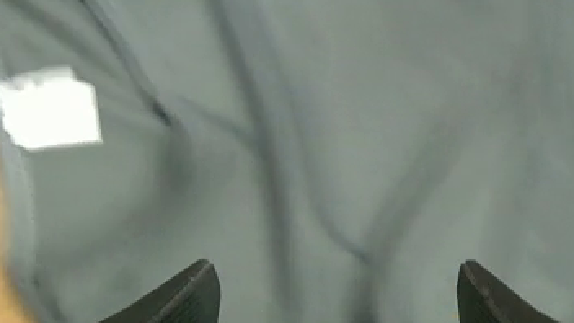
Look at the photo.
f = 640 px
distance from camera to the grey cloth at (395, 39)? Use a full sentence. -> The distance from the camera to the grey cloth at (395, 39) is 34.2 cm.
How far do the fingertips need to slide left or right to match up with the grey cloth at (395, 39)? Use a full sentence. -> The side offset from the fingertips to the grey cloth at (395, 39) works out to 2.5 cm to the right.
